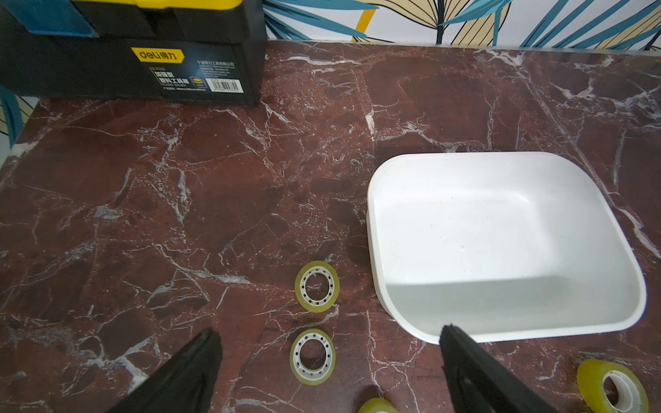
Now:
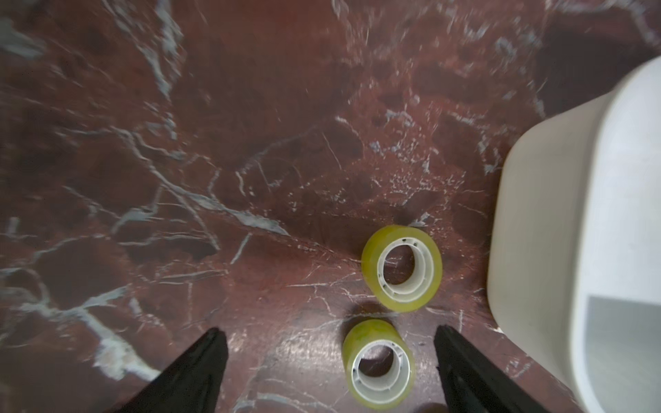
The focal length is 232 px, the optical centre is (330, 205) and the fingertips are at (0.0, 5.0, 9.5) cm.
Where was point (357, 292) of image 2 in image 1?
[296, 311]
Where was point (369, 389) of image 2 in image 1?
[309, 373]
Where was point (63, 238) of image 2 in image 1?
[118, 312]
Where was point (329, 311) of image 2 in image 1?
[280, 328]
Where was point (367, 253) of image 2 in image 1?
[296, 283]
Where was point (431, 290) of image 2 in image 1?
[335, 296]
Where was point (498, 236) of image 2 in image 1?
[370, 256]
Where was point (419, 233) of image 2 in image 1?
[323, 264]
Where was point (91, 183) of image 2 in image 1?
[137, 276]
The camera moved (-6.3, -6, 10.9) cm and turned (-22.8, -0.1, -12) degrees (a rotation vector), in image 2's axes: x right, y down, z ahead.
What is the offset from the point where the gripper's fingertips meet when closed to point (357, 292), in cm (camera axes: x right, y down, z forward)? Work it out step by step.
In image 1: (296, 311)
Lens distortion: small
With the camera's turn undone = (296, 311) rotated by (22.8, 0.1, 12) degrees = (289, 204)
Shift in y = 204 - 292 = -88 px
Pixels from centre = 204 - 205 = -1 px
Depth = (focal length × move down - pixels from centre × move ahead) / shift = (232 × (-6) - (-1) × 10.9) / (-88) = (-1392 - (-10.9)) / (-88) = -1381.1 / (-88) = 15.7 cm
Right of the camera ≈ 1.9 cm
Down from the camera ≈ 5.5 cm
From the fingertips = (right, down, depth) - fingertips = (1.9, 5.5, 15.7) - (0.0, 5.0, 9.5) = (1.9, 0.5, 6.2) cm
Is that point where the fingertips would close? no
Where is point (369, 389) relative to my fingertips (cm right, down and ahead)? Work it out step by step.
In image 1: (309, 373)
Lens distortion: small
With the camera's turn undone = (309, 373) rotated by (22.8, 0.1, 12) degrees = (293, 253)
Shift in y = 253 - 389 = -136 px
Pixels from centre = 253 - 205 = 48 px
Depth = (focal length × move down - pixels from centre × move ahead) / shift = (232 × (-6) - 48 × 10.9) / (-136) = (-1392 - 523.2) / (-136) = -1915.2 / (-136) = 14.1 cm
Right of the camera ≈ 2.3 cm
Down from the camera ≈ 10.5 cm
From the fingertips = (right, down, depth) - fingertips = (2.3, 10.5, 14.1) - (0.0, 5.0, 9.5) = (2.3, 5.5, 4.6) cm
Is that point where the fingertips would close? no
